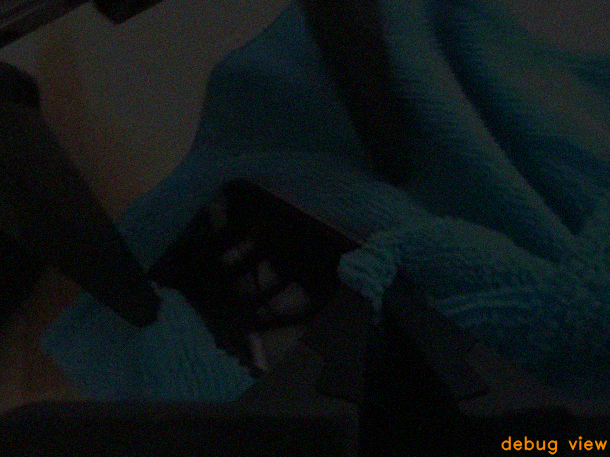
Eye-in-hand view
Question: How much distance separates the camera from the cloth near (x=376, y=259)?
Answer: 10.3cm

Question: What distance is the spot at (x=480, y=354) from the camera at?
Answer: 6.9cm

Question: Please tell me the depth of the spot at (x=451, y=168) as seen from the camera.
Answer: 13.1cm

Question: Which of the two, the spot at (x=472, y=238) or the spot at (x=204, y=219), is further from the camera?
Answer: the spot at (x=204, y=219)

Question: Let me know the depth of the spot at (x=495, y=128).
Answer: 13.8cm

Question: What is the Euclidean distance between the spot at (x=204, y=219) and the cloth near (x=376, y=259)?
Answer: 6.6cm

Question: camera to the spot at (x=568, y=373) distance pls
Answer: 9.5cm

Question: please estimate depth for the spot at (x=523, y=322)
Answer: 9.7cm

